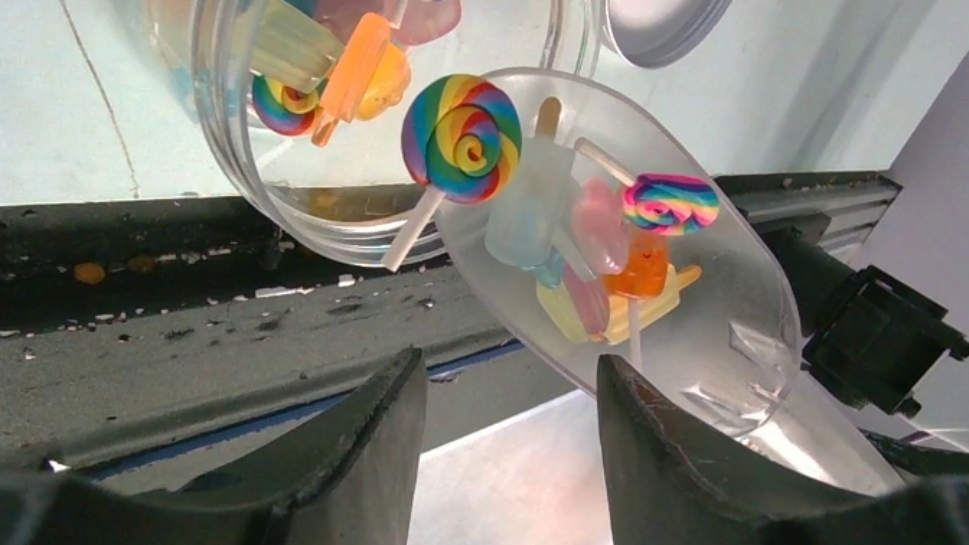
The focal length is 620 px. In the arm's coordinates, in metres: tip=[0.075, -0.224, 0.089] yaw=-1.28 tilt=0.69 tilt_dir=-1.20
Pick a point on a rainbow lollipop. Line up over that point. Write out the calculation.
Rainbow lollipop: at (462, 136)
Where the gripper would land: (337, 197)
Offset right in the image ≈ 0.007 m
Offset up in the image ≈ 0.050 m
Image right, in the arm's axes = (cos(yaw), sin(yaw)) = (cos(-1.28), sin(-1.28)) = (0.287, -0.958)
Image up, in the arm's axes = (-sin(yaw), cos(yaw)) = (0.958, 0.287)
Move = offset right × image right + offset up × image up = 0.007 × (0.287, -0.958) + 0.050 × (0.958, 0.287) = (0.050, 0.008) m
Goal = tip + move = (0.075, -0.224) + (0.050, 0.008) = (0.125, -0.216) m
Distance to move = √(0.050² + 0.008²) = 0.051 m
Lined up before moving (within 0.02 m)? 0.051 ≥ 0.02, so no
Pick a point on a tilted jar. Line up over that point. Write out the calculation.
Tilted jar: at (211, 75)
Where the gripper would land: (337, 197)
Offset right in the image ≈ -0.034 m
Offset up in the image ≈ 0.073 m
Image right, in the arm's axes = (cos(yaw), sin(yaw)) = (cos(-1.28), sin(-1.28)) = (0.287, -0.958)
Image up, in the arm's axes = (-sin(yaw), cos(yaw)) = (0.958, 0.287)
Move = offset right × image right + offset up × image up = -0.034 × (0.287, -0.958) + 0.073 × (0.958, 0.287) = (0.060, 0.054) m
Goal = tip + move = (0.075, -0.224) + (0.060, 0.054) = (0.135, -0.170) m
Distance to move = √(0.060² + 0.054²) = 0.081 m
Lined up before moving (within 0.02 m)? 0.081 ≥ 0.02, so no
